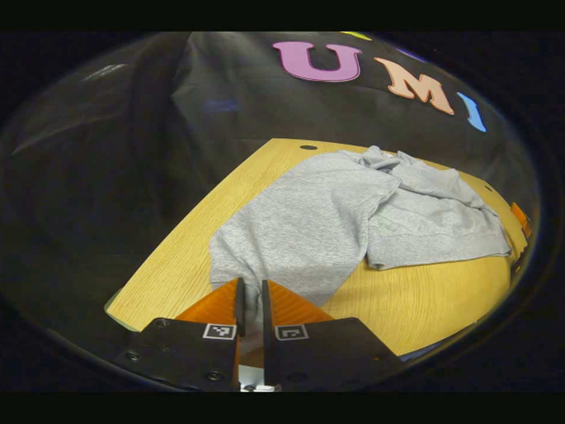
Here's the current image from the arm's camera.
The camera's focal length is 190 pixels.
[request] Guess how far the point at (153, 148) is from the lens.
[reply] The camera is 20.5 in from the point at (153, 148).
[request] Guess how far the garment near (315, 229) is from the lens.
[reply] The camera is 8.4 in from the garment near (315, 229).
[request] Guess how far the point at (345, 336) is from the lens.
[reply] The camera is 2.6 in from the point at (345, 336).
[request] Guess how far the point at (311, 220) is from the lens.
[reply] The camera is 8.8 in from the point at (311, 220).
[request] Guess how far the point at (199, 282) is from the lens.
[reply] The camera is 6.4 in from the point at (199, 282).
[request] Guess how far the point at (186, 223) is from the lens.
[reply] The camera is 9.5 in from the point at (186, 223).
